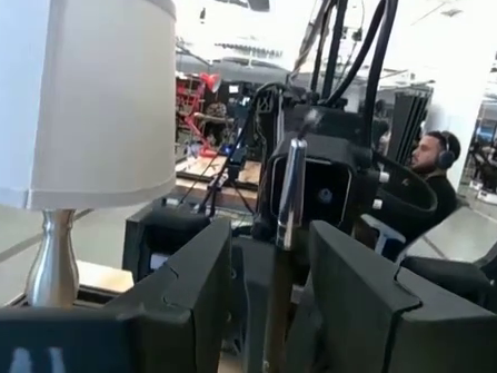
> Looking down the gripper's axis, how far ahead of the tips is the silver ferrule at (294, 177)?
8.4 cm ahead.
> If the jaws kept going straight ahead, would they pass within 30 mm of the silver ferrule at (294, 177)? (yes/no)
Yes.
